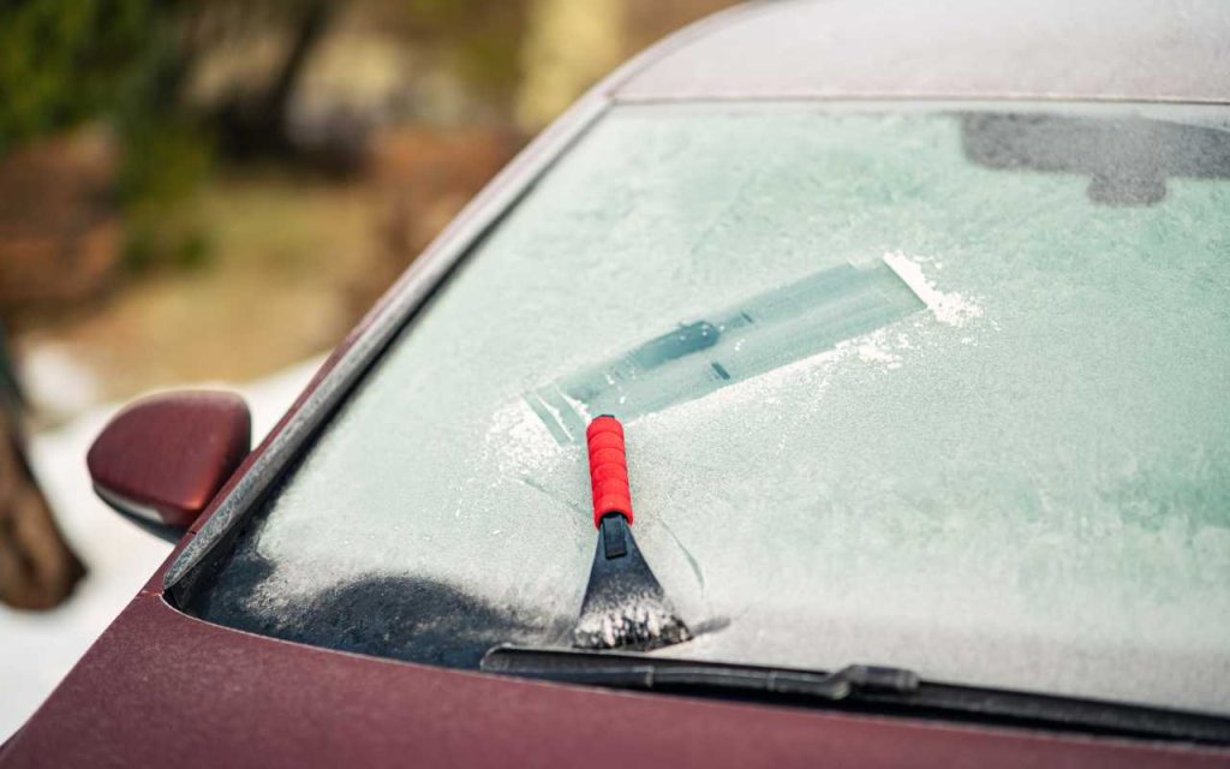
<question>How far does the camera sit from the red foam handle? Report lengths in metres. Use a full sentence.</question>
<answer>Seen from the camera, the red foam handle lies at a depth of 1.6 metres.</answer>
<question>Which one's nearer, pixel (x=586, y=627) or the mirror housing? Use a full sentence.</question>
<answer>Comparing pixel (x=586, y=627) with the mirror housing, the nearer to the camera is pixel (x=586, y=627).</answer>
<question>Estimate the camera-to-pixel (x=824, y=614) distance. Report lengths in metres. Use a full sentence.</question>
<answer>Along the camera's viewing axis, pixel (x=824, y=614) is 1.5 metres out.</answer>
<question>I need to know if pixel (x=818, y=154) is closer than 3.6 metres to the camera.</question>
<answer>yes</answer>
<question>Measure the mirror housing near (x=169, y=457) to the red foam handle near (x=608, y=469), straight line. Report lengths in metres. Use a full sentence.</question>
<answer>The 3D distance between the mirror housing near (x=169, y=457) and the red foam handle near (x=608, y=469) comes to 0.5 metres.</answer>
